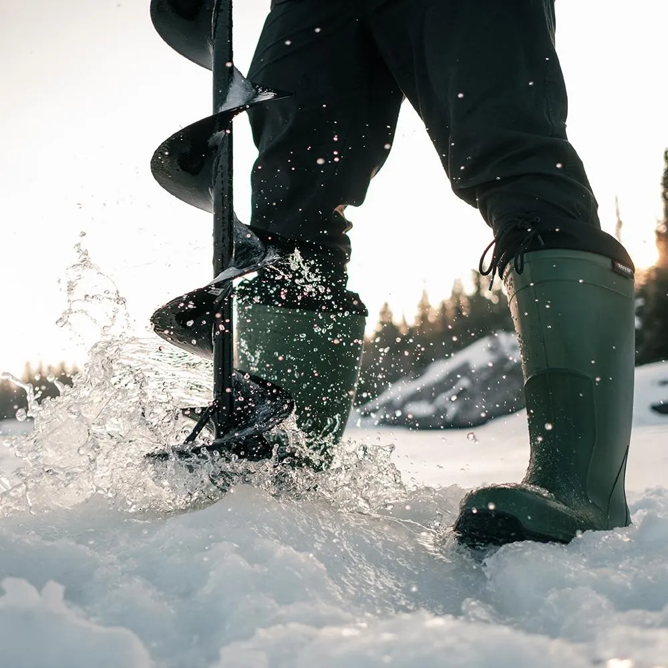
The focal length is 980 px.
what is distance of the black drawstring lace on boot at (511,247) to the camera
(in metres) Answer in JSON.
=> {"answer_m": 1.3}
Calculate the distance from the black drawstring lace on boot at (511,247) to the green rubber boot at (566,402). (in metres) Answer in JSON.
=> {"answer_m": 0.2}
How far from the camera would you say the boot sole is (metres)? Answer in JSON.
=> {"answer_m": 1.1}
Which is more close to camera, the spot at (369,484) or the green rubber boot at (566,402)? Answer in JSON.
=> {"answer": "green rubber boot at (566,402)"}
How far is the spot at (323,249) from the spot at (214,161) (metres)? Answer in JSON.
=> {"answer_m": 0.2}
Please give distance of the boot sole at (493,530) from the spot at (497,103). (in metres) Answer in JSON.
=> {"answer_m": 0.6}
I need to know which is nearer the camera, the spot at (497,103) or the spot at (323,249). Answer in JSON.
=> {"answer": "spot at (497,103)"}
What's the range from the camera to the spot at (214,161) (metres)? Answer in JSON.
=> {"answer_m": 1.4}
